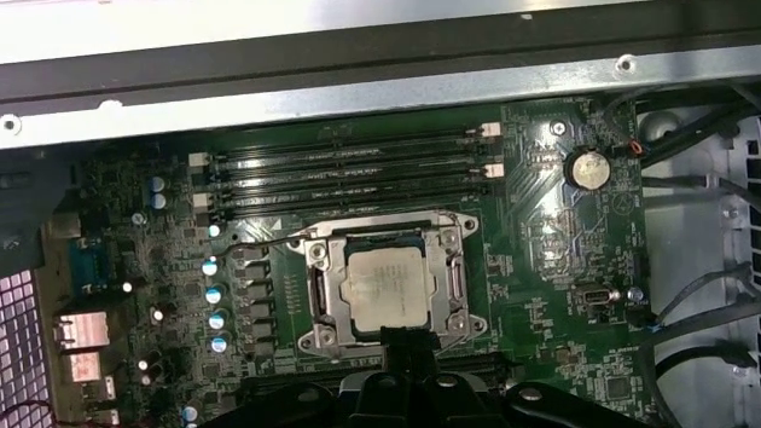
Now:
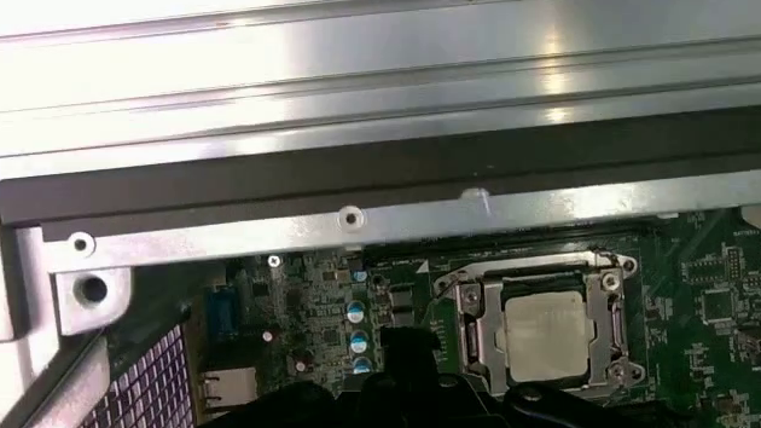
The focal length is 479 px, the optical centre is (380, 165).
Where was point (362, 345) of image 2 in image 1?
[217, 296]
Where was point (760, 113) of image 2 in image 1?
[346, 35]
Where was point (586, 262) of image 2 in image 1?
[427, 221]
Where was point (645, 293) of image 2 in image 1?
[486, 250]
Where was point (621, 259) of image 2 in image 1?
[461, 218]
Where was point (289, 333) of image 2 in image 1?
[154, 286]
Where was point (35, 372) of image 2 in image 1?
out of view
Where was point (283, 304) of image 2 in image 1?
[148, 259]
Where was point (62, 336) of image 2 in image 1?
out of view
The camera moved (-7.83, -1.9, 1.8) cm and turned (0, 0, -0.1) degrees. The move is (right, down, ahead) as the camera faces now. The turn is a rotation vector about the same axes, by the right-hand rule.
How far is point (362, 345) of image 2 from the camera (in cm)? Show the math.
Match in image 1: (217, 296)
Lens distortion: small
Corrected for the turn = (217, 296) rotated by (0, 0, 0.1) degrees = (217, 296)
Parallax in x = 217 - 362 = -145 px
Pixels from centre = 217 - 380 = -163 px
Depth = (focal length * move right - pixels from centre * move ahead) / parallax = (479 * (-7.83) - (-163) * 1.8) / (-145) = (-3750.57 - (-293.4)) / (-145) = -3457.17 / (-145) = 23.8 cm
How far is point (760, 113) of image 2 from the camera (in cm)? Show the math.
Match in image 1: (346, 35)
Lens distortion: small
Corrected for the turn = (346, 35) rotated by (0, 0, 0.1) degrees = (346, 35)
Parallax in x = 346 - 760 = -414 px
Pixels from centre = 346 - 380 = -34 px
Depth = (focal length * move right - pixels from centre * move ahead) / parallax = (479 * (-7.83) - (-34) * 1.8) / (-414) = (-3750.57 - (-61.2)) / (-414) = -3689.37 / (-414) = 8.9 cm
